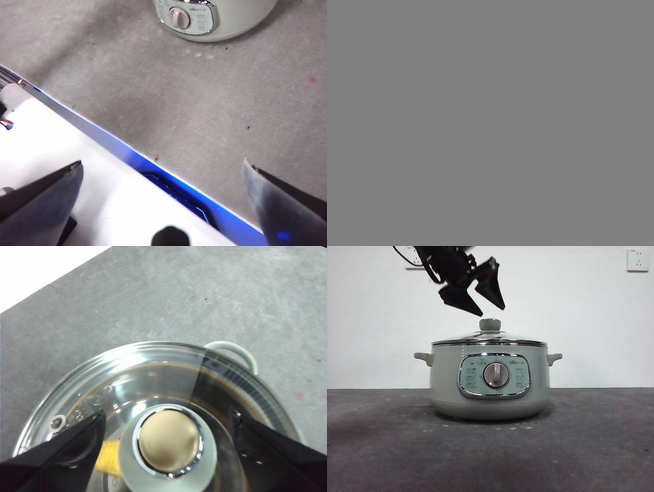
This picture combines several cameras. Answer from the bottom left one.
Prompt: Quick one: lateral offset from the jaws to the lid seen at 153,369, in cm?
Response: left by 1.5 centimeters

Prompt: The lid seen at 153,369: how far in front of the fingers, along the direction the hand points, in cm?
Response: roughly 13.0 centimeters

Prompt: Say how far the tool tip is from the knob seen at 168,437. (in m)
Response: roughly 0.024 meters

